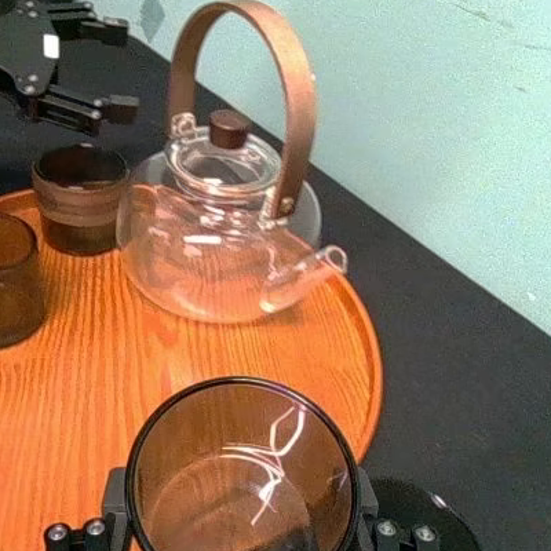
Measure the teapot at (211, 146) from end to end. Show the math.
Physical size ≈ 18.8 cm
Endpoints: (188, 21), (245, 322)
Size in pixels = √((245 - 188)² + (322 - 21)²) = 306 px
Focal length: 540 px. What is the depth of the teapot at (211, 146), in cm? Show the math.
Distance from the camera = focal length × physical size / size in pixels = 540 × 18.8 / 306 = 33.2 cm
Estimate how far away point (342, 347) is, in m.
0.37
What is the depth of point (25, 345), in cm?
34.0
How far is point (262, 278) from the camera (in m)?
0.34
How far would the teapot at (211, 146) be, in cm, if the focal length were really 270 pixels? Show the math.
Distance from the camera = focal length × physical size / size in pixels = 270 × 18.8 / 306 = 16.6 cm
